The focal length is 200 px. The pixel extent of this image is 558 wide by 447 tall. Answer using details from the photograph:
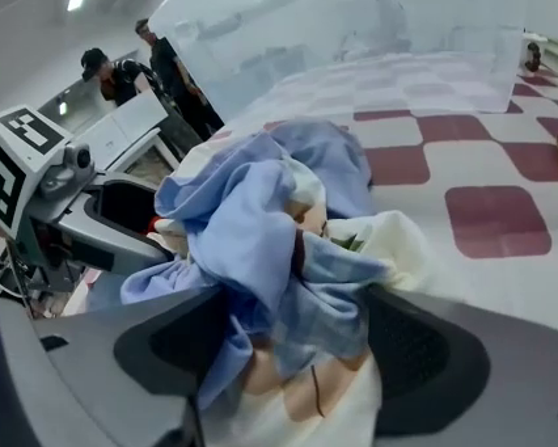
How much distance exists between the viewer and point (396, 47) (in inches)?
14.84

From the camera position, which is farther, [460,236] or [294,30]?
[294,30]

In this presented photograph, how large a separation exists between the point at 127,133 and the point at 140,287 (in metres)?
1.410

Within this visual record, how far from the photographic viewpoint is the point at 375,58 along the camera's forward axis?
1.413ft

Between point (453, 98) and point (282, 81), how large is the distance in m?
0.546

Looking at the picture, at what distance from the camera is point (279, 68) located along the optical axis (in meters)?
0.574

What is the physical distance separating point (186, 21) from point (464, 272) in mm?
497

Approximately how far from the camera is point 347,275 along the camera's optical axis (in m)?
0.087

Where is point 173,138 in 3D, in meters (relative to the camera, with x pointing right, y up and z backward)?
(-0.840, 0.642, -1.374)

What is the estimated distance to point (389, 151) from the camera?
0.191 m

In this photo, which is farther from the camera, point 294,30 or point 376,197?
point 294,30

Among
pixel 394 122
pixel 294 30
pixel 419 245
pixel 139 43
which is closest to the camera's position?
pixel 419 245

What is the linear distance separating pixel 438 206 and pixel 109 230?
24.8cm

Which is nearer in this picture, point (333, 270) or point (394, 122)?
point (333, 270)

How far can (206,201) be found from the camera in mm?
126

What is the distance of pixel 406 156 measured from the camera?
176 mm

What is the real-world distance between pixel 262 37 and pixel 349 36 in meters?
0.271

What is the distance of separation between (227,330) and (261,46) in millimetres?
708

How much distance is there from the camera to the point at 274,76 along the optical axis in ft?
1.862

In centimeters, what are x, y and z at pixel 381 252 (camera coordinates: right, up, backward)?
(5.0, -1.5, -9.1)

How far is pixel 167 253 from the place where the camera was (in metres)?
0.142

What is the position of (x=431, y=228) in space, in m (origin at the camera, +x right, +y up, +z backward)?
(0.114, -0.007, -0.126)

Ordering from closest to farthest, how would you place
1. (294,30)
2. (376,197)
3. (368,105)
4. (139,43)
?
(376,197) → (368,105) → (294,30) → (139,43)
